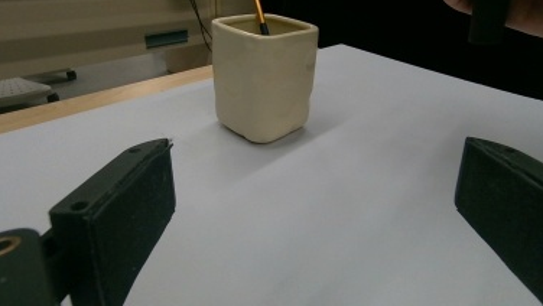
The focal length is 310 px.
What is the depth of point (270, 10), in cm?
144.7
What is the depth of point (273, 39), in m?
0.254
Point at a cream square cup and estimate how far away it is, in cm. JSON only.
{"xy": [263, 64], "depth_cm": 26.3}
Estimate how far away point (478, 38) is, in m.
0.302
